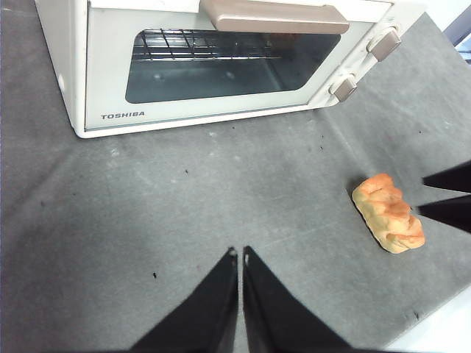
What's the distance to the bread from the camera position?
43 cm
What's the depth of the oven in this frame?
46 cm
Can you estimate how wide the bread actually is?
6 cm
